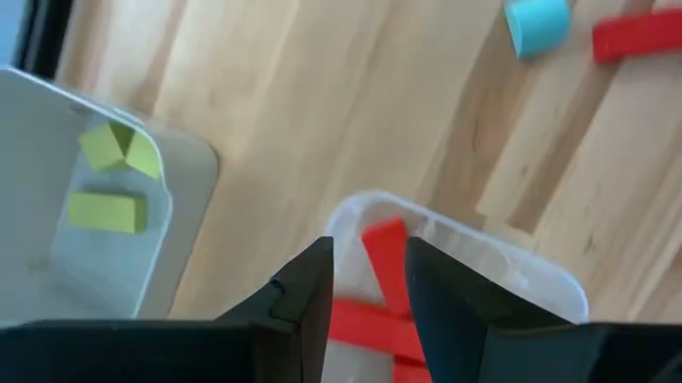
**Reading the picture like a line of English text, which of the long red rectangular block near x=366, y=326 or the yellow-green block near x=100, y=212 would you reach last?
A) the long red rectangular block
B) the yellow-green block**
A

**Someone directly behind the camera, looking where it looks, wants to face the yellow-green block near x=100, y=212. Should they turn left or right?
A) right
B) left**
B

